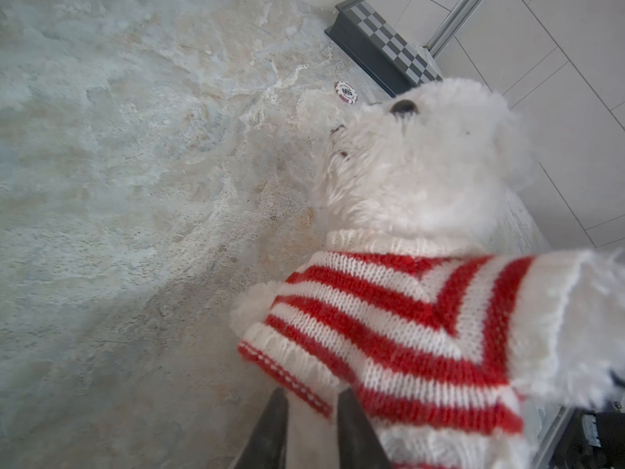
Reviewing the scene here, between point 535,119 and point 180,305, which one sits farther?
point 535,119

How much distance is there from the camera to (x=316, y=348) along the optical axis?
0.349 ft

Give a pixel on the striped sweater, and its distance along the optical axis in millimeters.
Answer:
[396,324], 94 millimeters

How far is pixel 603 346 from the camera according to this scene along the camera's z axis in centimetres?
7.3

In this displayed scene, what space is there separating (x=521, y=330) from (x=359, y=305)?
5.2 cm

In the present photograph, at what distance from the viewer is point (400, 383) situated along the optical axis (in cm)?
8.6

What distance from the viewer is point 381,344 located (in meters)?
0.093

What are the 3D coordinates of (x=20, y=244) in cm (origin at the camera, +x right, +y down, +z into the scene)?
(-18.4, 0.5, 16.4)

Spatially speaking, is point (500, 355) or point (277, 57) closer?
point (500, 355)

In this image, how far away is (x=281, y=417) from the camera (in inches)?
2.94

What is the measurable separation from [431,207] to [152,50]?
31.7 centimetres

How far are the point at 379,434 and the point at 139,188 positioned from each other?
0.229 m

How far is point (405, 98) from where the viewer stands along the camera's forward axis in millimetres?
153

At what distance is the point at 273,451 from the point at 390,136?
13.4 centimetres

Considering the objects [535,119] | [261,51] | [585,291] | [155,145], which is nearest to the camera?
[585,291]

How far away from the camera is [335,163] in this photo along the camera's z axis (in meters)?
0.141

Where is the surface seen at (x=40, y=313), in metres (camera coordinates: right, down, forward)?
(-0.163, 0.044, 0.154)

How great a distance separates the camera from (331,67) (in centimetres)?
43.7
